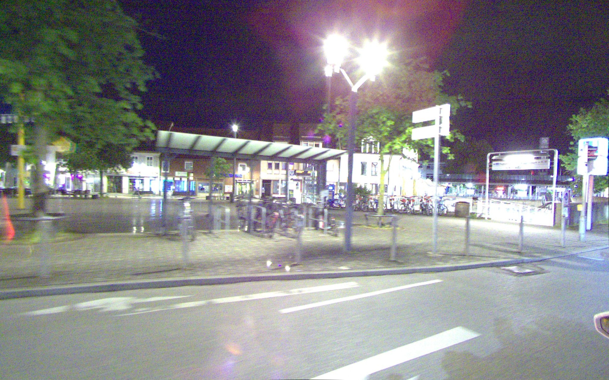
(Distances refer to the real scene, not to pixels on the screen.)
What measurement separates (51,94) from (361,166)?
154 ft

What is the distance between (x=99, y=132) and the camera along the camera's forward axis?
9.14 m

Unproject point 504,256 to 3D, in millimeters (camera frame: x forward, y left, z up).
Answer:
(6826, -4329, -1356)

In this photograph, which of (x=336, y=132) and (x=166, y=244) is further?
(x=336, y=132)

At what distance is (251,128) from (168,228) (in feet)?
147

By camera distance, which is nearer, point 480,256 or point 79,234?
point 480,256

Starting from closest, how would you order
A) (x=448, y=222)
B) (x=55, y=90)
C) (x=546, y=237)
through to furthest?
(x=55, y=90)
(x=546, y=237)
(x=448, y=222)

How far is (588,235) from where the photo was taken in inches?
428

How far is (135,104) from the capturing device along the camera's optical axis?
9.07 meters

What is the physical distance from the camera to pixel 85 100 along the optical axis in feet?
27.1

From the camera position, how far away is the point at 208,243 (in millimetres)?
7219

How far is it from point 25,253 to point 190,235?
302 centimetres

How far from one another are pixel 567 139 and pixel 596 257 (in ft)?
41.2

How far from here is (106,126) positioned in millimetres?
8138

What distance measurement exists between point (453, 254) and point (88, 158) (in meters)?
36.3

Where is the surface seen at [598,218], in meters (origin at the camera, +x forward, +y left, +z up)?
(16.17, -15.10, -1.29)

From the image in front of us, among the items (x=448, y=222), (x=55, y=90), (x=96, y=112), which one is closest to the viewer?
(x=55, y=90)

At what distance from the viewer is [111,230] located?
28.2 feet

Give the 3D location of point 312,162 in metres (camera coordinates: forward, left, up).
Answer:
(10.62, -0.20, 0.96)

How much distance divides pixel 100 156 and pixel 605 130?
43212 mm

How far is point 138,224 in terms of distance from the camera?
10.4 metres

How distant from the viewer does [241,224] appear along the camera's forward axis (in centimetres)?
1090

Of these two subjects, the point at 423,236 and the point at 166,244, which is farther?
the point at 423,236
